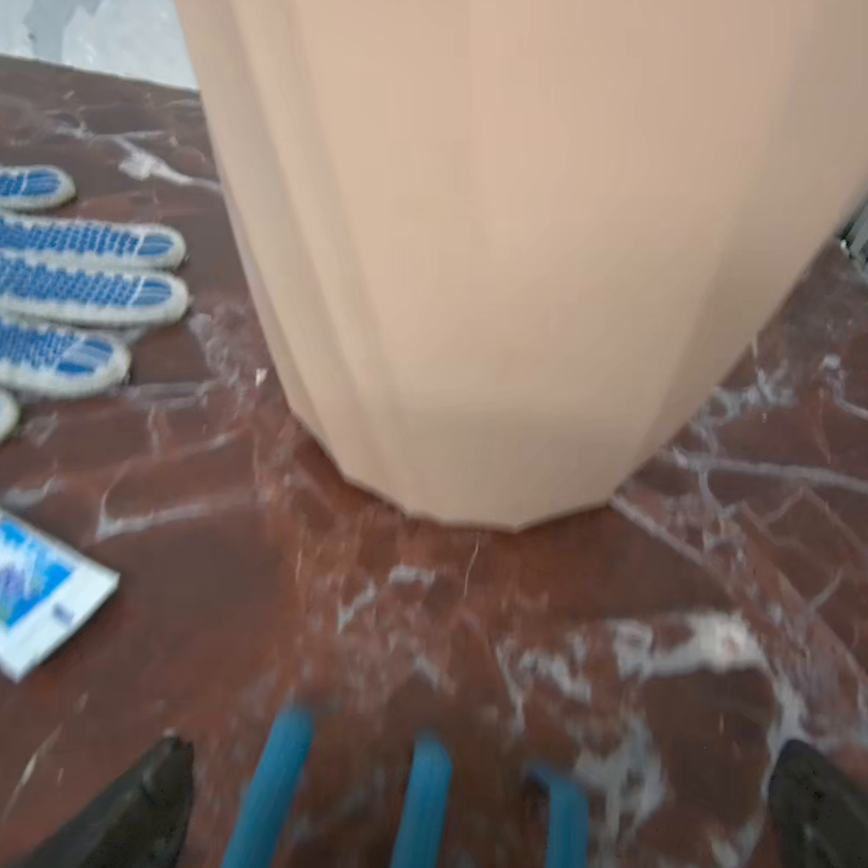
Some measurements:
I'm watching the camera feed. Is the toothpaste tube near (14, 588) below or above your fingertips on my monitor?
above

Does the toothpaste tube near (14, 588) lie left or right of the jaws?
left

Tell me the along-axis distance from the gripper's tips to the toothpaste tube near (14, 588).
0.054 metres

